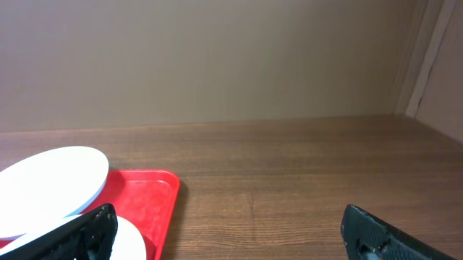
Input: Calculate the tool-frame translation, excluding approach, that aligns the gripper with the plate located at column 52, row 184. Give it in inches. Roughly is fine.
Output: 12 in to the left and 7 in down
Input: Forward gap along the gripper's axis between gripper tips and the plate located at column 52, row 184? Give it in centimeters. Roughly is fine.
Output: 24 cm
